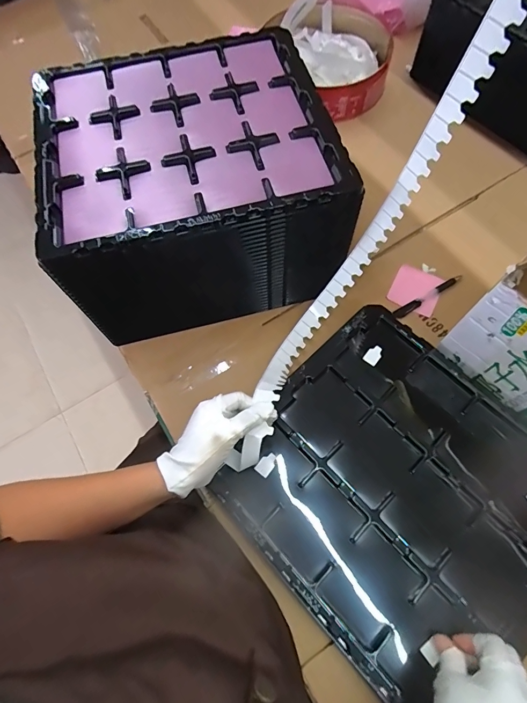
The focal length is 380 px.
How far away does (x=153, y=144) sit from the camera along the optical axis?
480 millimetres

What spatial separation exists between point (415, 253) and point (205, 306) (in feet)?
1.213

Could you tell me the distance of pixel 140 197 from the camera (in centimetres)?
45.0

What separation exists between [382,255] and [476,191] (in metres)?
0.242

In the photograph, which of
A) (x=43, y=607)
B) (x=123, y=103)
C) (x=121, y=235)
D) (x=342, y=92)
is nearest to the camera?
(x=43, y=607)

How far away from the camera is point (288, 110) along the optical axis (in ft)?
1.605

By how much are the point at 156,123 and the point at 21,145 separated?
0.406 metres

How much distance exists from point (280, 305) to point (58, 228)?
0.327m

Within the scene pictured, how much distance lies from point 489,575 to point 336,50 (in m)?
0.977

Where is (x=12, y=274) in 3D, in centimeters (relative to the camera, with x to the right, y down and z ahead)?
(-86.3, -26.5, 129.8)

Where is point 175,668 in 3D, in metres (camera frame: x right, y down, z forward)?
(-0.054, 0.194, 0.231)

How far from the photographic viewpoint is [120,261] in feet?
1.415

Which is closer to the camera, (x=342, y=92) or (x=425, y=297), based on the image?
(x=425, y=297)

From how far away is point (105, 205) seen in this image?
43.9 cm

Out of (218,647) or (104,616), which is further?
(218,647)

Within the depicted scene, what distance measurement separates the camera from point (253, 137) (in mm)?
474

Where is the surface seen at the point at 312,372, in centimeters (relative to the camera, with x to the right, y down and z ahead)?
(6.5, 2.8, 50.6)

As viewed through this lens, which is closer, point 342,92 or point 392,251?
point 392,251

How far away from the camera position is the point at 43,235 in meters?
0.417

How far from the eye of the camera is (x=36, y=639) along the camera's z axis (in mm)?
215

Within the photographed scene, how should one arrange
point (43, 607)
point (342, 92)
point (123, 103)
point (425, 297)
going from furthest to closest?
point (342, 92) > point (425, 297) > point (123, 103) > point (43, 607)

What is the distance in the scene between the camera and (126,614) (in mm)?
251

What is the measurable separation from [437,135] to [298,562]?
1.567 ft
